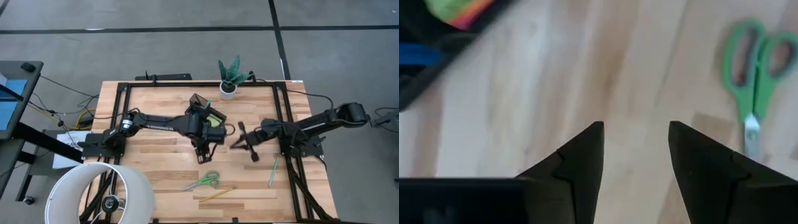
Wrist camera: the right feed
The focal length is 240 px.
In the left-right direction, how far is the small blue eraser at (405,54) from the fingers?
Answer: Left by 20.9 cm.
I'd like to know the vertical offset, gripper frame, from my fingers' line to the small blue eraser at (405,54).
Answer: Up by 1.0 cm.
